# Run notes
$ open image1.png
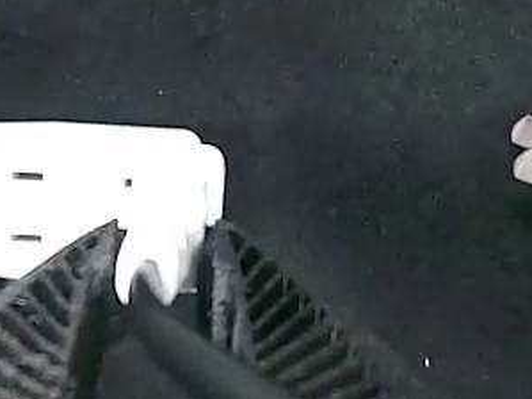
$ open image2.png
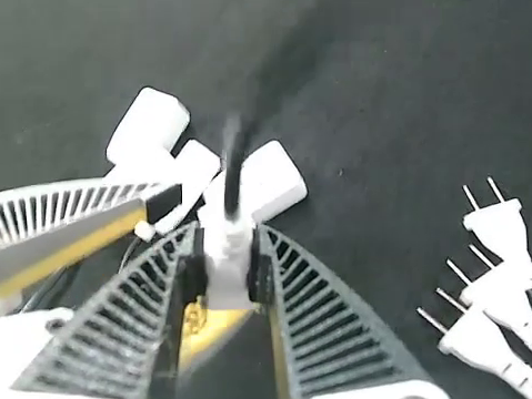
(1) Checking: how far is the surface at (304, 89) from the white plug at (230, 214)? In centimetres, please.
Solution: 19.2 cm
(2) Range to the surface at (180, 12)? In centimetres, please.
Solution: 36.6 cm
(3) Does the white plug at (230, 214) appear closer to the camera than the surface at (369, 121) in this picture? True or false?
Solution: True
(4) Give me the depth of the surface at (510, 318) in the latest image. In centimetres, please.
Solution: 20.6 cm
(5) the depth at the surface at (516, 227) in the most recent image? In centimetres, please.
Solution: 22.6 cm
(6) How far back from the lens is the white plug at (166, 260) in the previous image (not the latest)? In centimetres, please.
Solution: 12.5 cm
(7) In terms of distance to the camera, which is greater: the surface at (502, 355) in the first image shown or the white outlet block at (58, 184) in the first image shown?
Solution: The surface at (502, 355) in the first image shown
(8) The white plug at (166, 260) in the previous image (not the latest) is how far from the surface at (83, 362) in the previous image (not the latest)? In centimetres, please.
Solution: 2.6 cm
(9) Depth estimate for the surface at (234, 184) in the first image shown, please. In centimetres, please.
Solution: 16.6 cm
